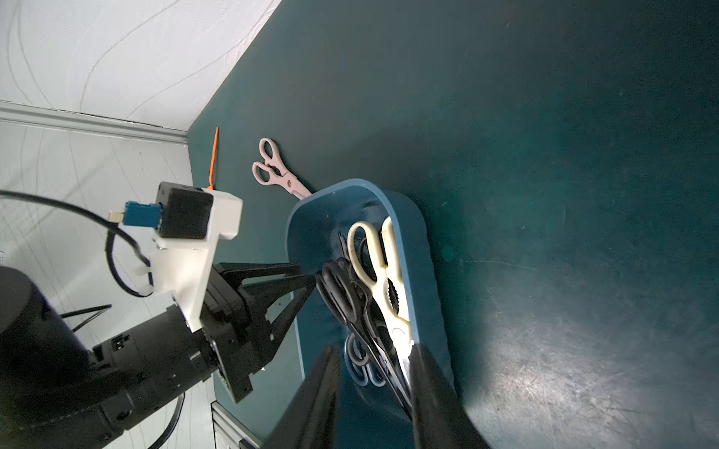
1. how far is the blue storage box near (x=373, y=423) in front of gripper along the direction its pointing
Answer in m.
about 0.091 meters
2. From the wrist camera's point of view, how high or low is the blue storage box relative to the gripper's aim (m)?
down 0.218 meters
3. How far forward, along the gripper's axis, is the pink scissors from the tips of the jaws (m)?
about 0.333 meters
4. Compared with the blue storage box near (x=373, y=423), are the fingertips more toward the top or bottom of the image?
top
